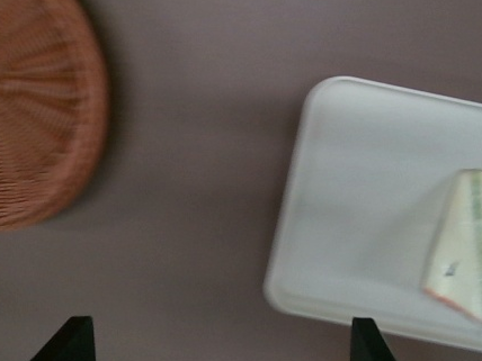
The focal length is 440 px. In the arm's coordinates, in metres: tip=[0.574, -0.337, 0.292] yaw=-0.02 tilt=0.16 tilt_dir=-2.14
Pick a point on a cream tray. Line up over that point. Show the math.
Cream tray: pixel (367, 187)
Where the gripper would land: (268, 148)
Error right in the picture ≈ 0.100 m
Error up in the picture ≈ -0.039 m
Picture right, in the arm's axes = (cos(yaw), sin(yaw)) = (cos(-0.02), sin(-0.02)) = (1.000, -0.020)
Picture up, in the arm's axes = (-sin(yaw), cos(yaw)) = (0.020, 1.000)
Move = error right * picture right + error up * picture up = 0.100 * (1.000, -0.020) + (-0.039) * (0.020, 1.000) = (0.099, -0.041) m
Goal = tip + move = (0.574, -0.337) + (0.099, -0.041) = (0.673, -0.378) m
Length of the move = sqrt(0.099^2 + (-0.041)^2) = 0.107 m
Lined up to begin with (within 0.02 m)? 0.107 >= 0.02, so no
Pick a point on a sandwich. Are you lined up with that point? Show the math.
Sandwich: pixel (479, 245)
Where the gripper would land: (268, 148)
Error right in the picture ≈ 0.200 m
Error up in the picture ≈ -0.081 m
Picture right, in the arm's axes = (cos(yaw), sin(yaw)) = (cos(-0.02), sin(-0.02)) = (1.000, -0.020)
Picture up, in the arm's axes = (-sin(yaw), cos(yaw)) = (0.020, 1.000)
Move = error right * picture right + error up * picture up = 0.200 * (1.000, -0.020) + (-0.081) * (0.020, 1.000) = (0.198, -0.085) m
Goal = tip + move = (0.574, -0.337) + (0.198, -0.085) = (0.772, -0.422) m
Length of the move = sqrt(0.198^2 + (-0.085)^2) = 0.215 m
Lined up (within 0.02 m)? 0.215 >= 0.02, so no
